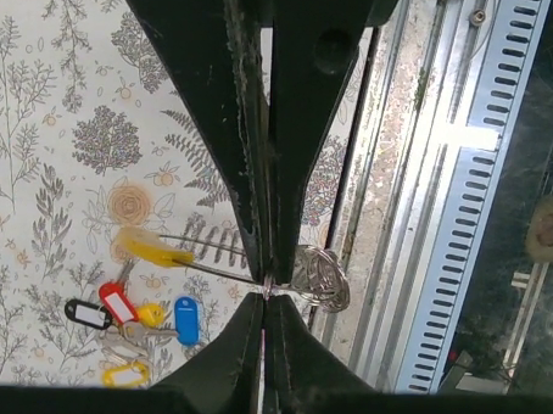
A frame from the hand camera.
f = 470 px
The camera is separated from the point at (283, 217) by 4.9 in.
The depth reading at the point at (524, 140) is 16.0 in.
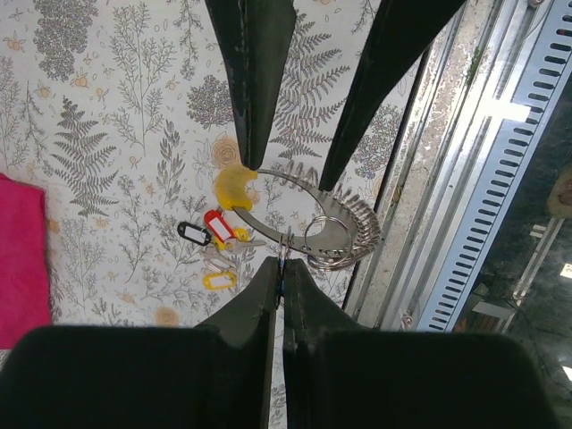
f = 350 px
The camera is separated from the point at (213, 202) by 17.1 in.
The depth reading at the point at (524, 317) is 15.7 in.
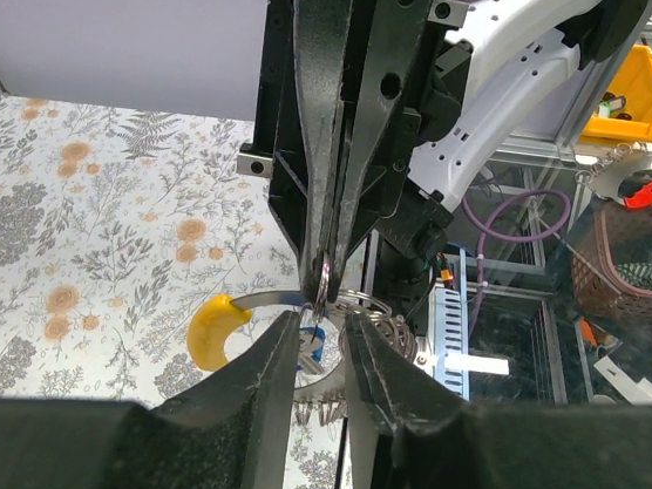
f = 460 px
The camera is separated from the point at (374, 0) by 6.4 in.
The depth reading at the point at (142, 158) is 28.5 in.
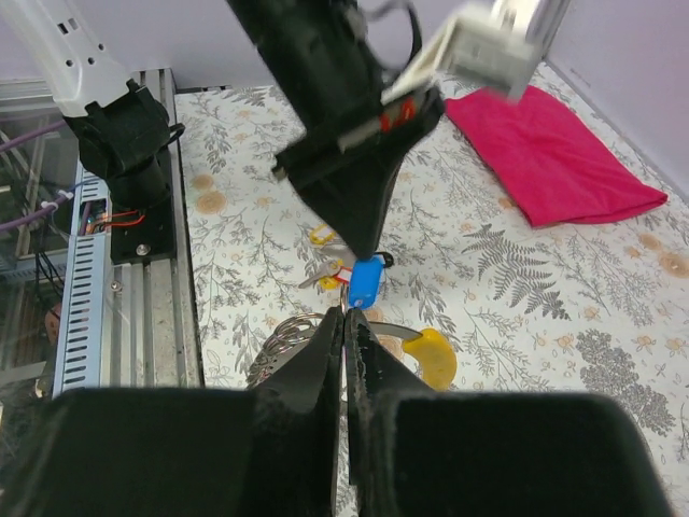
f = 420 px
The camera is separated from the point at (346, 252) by 20.0 in.
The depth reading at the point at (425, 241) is 20.9 in.
